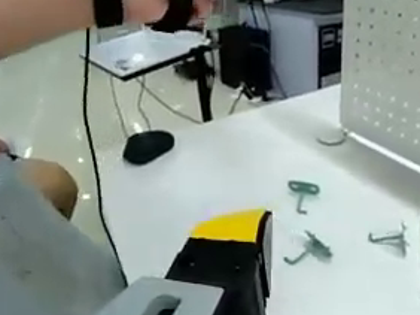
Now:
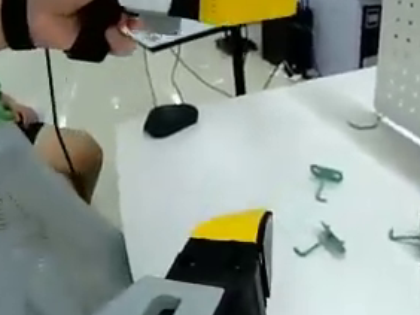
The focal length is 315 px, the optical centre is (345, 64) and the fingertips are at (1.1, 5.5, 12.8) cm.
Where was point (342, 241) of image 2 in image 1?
[328, 247]
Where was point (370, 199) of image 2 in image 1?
[347, 208]
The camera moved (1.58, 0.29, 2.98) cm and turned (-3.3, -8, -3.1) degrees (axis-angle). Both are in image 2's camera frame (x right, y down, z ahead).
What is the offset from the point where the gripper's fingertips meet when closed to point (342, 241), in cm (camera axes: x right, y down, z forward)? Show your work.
Match in image 1: (328, 247)
Lens distortion: too large to triangulate
Depth ≈ 27.0 cm
Right of the camera ≈ -0.3 cm
Down from the camera ≈ 17.1 cm
Offset = (right, down, depth) - fingertips = (-0.3, 17.1, 27.0) - (1.1, 5.5, 12.8) = (-1.4, 11.6, 14.2) cm
Between the fingers? no
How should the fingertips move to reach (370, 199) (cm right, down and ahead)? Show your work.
Match in image 1: (347, 208)
Lens distortion: too large to triangulate
Depth ≈ 35.2 cm
Right of the camera ≈ 3.0 cm
Down from the camera ≈ 16.1 cm
Offset = (right, down, depth) - fingertips = (3.0, 16.1, 35.2) - (1.1, 5.5, 12.8) = (1.9, 10.6, 22.4) cm
Between the fingers? no
